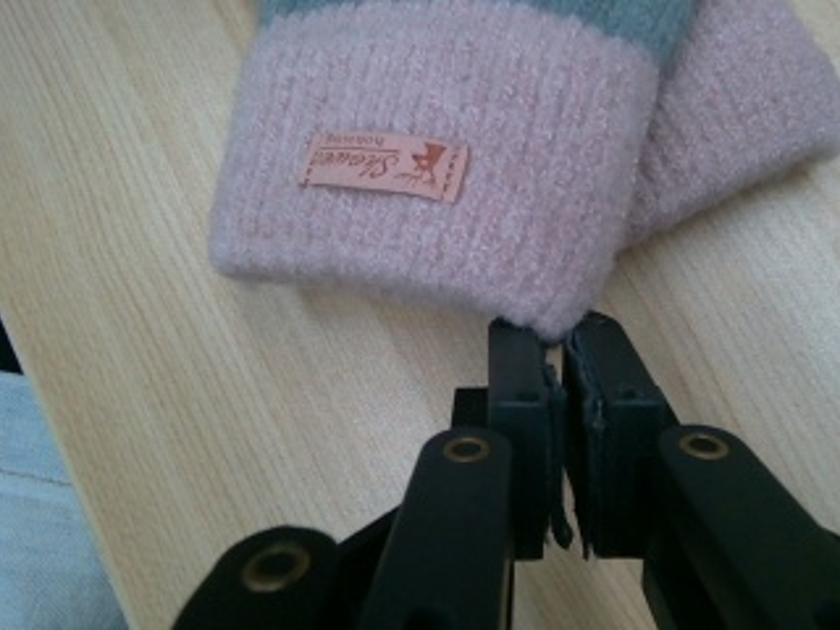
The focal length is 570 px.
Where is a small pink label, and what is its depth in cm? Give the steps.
Pixel: (384, 164)
Edge pixels: (307, 154), (464, 173)
Size in the image = sqrt((464 - 307)^2 + (173 - 154)^2) = 158 px
Physical size ≈ 3.1 cm
Distance from the camera = focal length * physical size / size in the image = 570 * 3.1 / 158 = 11.2 cm
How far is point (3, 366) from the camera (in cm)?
15.0
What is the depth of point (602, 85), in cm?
10.6
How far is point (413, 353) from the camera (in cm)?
12.4
